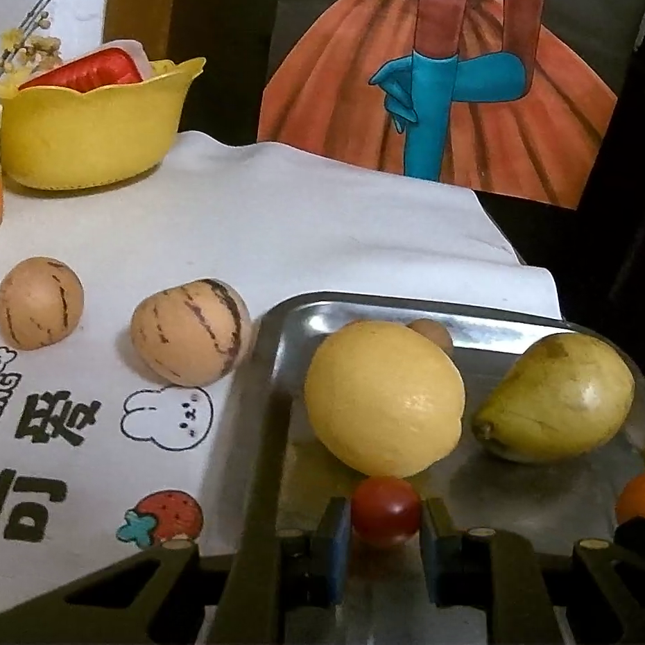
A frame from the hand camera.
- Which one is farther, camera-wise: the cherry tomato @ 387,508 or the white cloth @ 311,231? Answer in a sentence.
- Of the cherry tomato @ 387,508 and the white cloth @ 311,231, the more remote from the camera is the white cloth.
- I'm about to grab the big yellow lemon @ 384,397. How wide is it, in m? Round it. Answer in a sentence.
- To fit around the big yellow lemon @ 384,397, the fingers should spread 0.06m.
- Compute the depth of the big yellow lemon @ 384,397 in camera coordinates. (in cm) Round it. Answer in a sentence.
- The distance from the camera to the big yellow lemon @ 384,397 is 17cm.
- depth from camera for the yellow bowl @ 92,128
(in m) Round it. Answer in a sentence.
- The estimated depth of the yellow bowl @ 92,128 from the camera is 0.30m.
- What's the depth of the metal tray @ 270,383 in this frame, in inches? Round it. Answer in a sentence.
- The metal tray @ 270,383 has a depth from the camera of 8in.
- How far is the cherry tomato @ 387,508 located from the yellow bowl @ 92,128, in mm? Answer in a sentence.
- The direct distance between the cherry tomato @ 387,508 and the yellow bowl @ 92,128 works out to 351mm.
